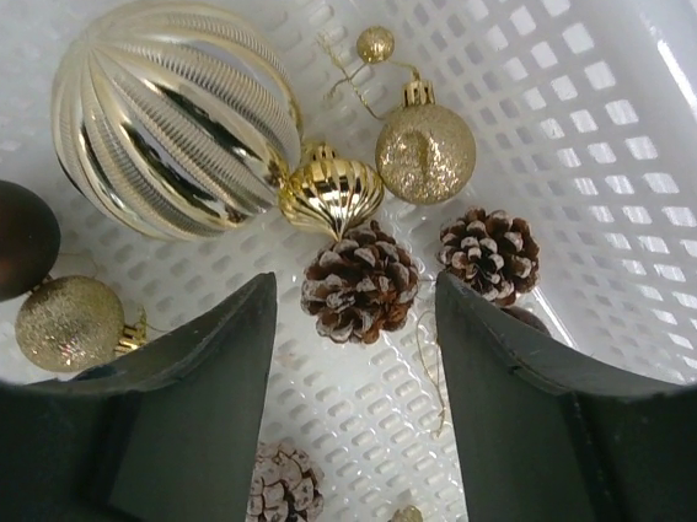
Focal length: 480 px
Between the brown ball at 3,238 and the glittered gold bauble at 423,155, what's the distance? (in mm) About 150 millimetres.
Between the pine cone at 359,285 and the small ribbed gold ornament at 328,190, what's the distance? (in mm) About 35 millimetres.
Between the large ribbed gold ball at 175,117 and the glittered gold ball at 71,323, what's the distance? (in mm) About 101 millimetres.
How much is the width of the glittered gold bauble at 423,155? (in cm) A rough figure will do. Looks like 4 centimetres.
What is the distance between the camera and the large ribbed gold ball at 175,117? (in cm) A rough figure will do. Close to 13 centimetres.
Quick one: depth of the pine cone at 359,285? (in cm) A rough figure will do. Close to 17 centimetres.
